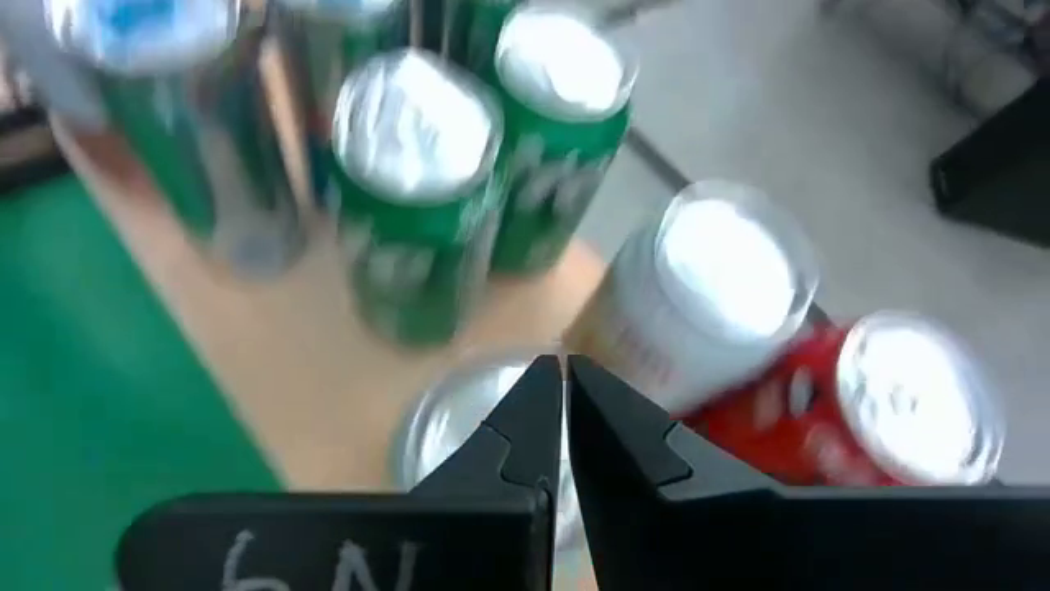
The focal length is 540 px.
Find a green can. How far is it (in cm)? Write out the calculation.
Position in the image: (417, 125)
Endpoints: (341, 199), (500, 195)
Size in the image = sqrt((500 - 341)**2 + (199 - 195)**2) = 159 px
Physical size ~ 5.2 cm
Depth = focal length * physical size / size in the image = 540 * 5.2 / 159 = 17.7 cm
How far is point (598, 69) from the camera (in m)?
0.205
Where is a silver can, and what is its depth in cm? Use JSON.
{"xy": [691, 319], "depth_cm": 16.4}
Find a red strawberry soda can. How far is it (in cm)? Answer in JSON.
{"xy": [870, 412], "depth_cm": 15.6}
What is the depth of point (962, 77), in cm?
219.7
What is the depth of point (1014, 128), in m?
1.661
